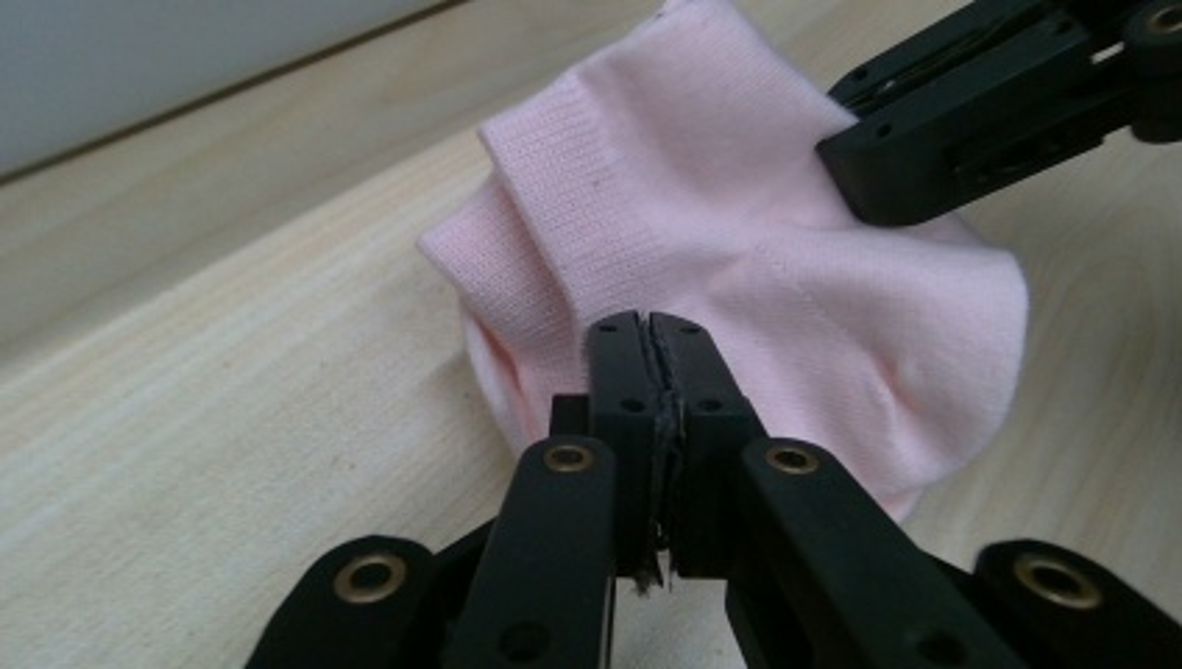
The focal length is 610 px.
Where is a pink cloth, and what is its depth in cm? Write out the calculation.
Position in the image: (659, 204)
Endpoints: (500, 116), (919, 493)
Size in pixels = sqrt((919 - 500)^2 + (493 - 116)^2) = 564 px
True size: about 9.4 cm
Depth = focal length * true size / size in pixels = 610 * 9.4 / 564 = 10.2 cm
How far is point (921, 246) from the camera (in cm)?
10.5
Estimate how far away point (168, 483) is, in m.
0.108
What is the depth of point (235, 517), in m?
0.107
